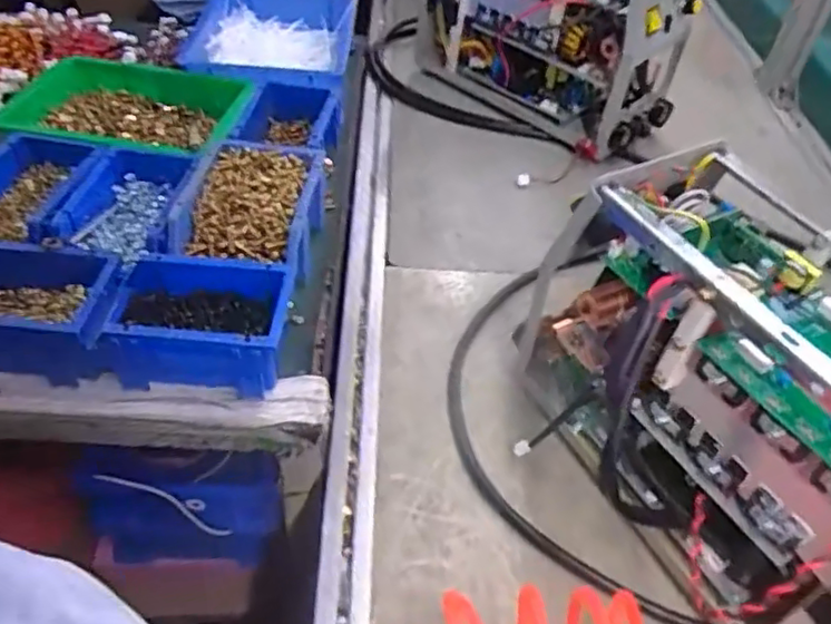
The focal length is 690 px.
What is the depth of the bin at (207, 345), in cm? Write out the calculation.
Endpoints: (102, 325), (286, 325)
True size ≈ 15.8 cm
Apparent size = 286 - 102 = 184 px
Distance = focal length × true size / apparent size = 690 × 15.8 / 184 = 59.2 cm
